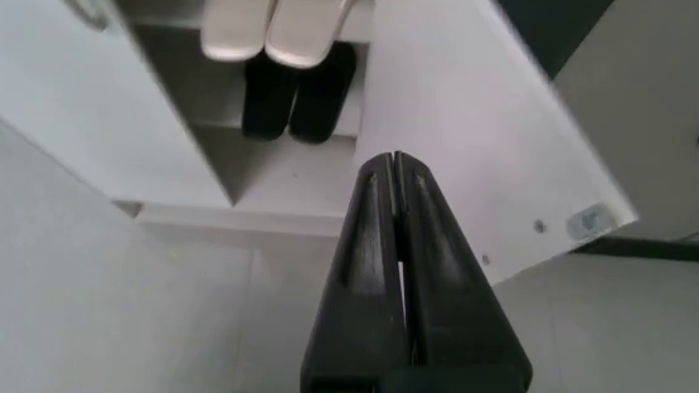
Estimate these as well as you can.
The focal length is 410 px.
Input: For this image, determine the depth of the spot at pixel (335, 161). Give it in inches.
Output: ~37.6 in
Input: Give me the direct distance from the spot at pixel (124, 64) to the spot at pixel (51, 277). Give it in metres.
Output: ~0.923 m
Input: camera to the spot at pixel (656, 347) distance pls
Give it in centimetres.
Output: ~100.5 cm
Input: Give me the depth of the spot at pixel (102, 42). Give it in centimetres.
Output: ~39.6 cm
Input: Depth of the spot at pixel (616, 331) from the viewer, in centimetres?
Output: ~101.9 cm
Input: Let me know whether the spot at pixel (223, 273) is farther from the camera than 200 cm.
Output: no
